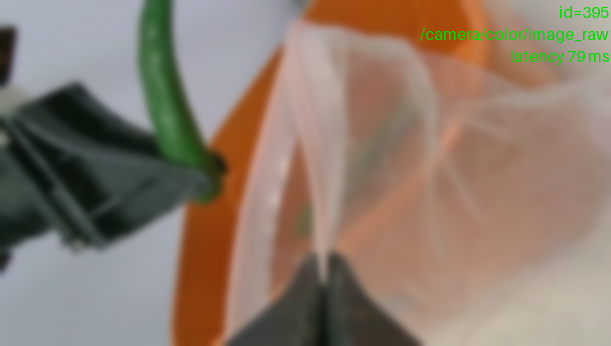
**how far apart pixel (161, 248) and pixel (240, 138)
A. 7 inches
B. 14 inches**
B. 14 inches

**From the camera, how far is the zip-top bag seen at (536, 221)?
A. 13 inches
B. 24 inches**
A. 13 inches

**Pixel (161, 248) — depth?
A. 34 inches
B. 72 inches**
A. 34 inches

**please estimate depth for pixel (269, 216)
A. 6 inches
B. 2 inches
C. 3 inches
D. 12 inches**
A. 6 inches

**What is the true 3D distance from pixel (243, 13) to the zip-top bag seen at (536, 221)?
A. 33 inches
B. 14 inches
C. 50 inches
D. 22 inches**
A. 33 inches

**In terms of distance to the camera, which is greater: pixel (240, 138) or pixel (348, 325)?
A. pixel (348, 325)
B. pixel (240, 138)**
B. pixel (240, 138)

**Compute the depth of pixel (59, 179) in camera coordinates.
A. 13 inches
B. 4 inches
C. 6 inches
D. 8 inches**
A. 13 inches

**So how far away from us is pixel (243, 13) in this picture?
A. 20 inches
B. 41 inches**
B. 41 inches

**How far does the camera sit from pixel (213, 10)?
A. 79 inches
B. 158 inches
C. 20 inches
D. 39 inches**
D. 39 inches

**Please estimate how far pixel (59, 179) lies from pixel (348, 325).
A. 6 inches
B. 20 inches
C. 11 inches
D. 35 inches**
C. 11 inches

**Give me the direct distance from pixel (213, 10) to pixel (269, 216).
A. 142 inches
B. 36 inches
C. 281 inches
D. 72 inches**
B. 36 inches

